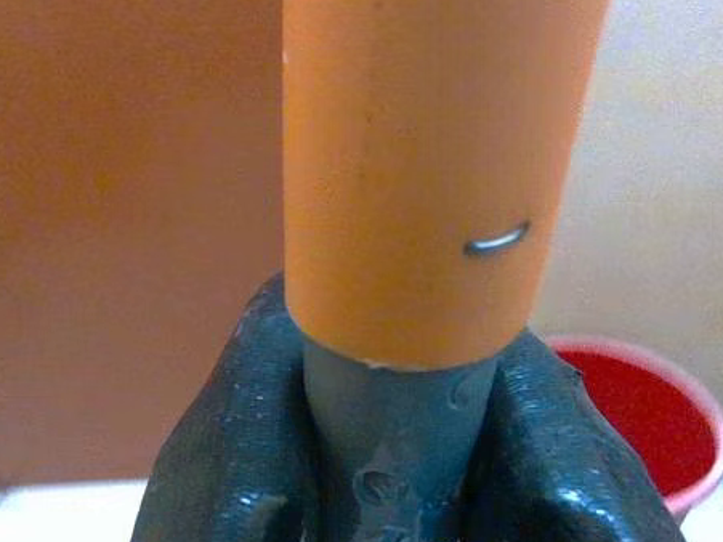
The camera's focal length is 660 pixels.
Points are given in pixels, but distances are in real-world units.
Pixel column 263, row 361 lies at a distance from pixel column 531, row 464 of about 3cm.
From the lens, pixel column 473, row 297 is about 6cm away.
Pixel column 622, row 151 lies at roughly 76cm from the camera.
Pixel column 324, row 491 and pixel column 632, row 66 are 73cm apart.
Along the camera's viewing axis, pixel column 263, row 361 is 7cm out.
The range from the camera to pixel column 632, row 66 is 70cm.
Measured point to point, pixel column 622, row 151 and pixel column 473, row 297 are 77cm apart.
